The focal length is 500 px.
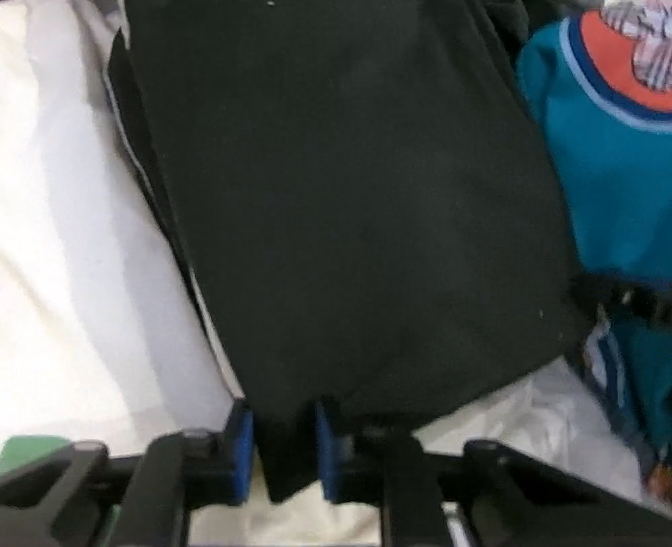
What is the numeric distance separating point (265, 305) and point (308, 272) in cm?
2.2

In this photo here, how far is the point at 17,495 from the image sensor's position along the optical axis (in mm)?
67

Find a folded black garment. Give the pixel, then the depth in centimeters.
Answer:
(340, 168), 20.6 centimeters

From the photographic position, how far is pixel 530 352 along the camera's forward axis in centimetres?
24.0

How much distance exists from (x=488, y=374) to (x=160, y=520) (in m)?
0.180

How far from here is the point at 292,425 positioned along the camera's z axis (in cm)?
15.3

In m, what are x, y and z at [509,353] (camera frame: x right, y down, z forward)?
(0.085, 0.038, 0.229)

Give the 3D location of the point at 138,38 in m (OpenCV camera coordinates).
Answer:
(-0.086, -0.106, 0.190)

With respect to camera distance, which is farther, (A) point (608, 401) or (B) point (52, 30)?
(A) point (608, 401)

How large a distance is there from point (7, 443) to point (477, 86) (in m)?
0.331

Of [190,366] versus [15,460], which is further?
[190,366]

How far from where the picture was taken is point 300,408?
0.160 metres

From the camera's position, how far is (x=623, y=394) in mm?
360

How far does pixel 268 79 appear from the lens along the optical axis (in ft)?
0.680

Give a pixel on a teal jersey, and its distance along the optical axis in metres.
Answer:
(656,182), 0.293 metres

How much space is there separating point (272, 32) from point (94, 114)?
9.5 cm

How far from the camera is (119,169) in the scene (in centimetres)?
20.3

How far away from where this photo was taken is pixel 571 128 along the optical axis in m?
0.328
